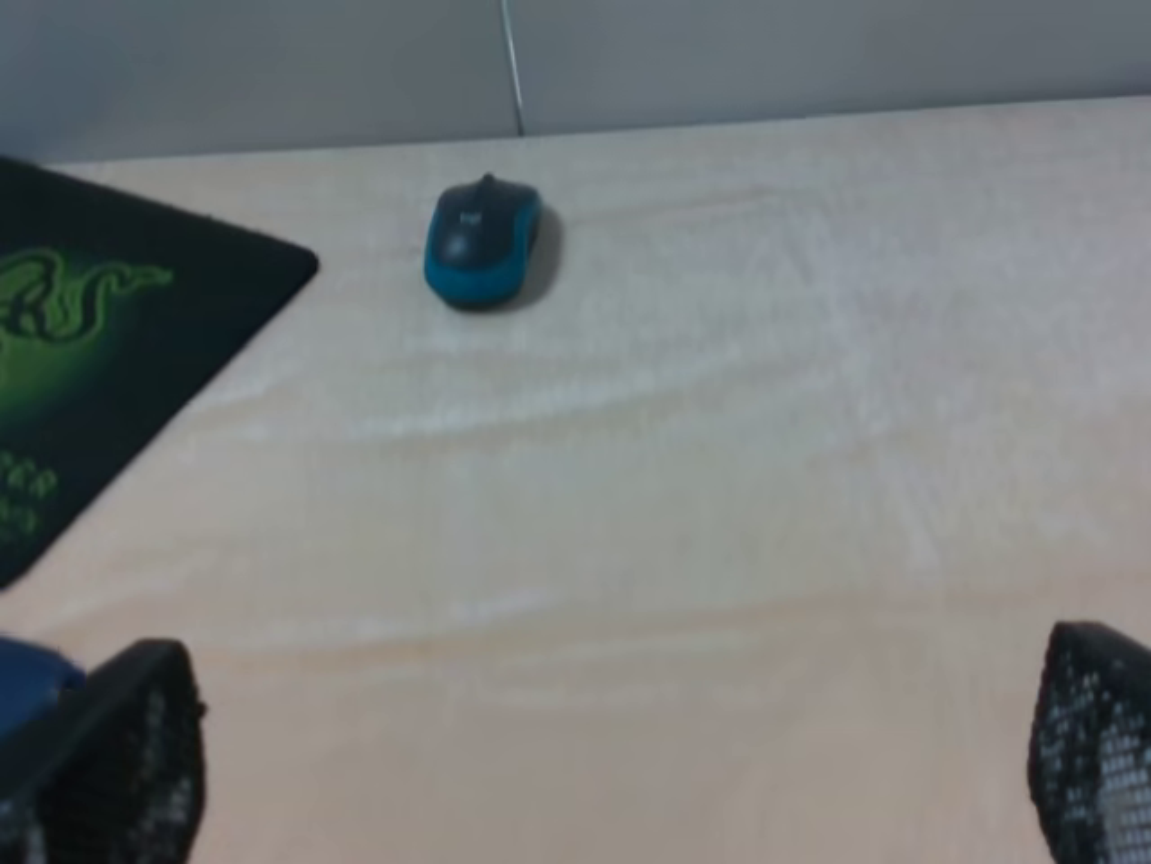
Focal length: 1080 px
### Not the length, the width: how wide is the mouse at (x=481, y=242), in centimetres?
5.5 cm.

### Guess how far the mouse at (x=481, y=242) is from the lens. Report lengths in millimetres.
550 mm.

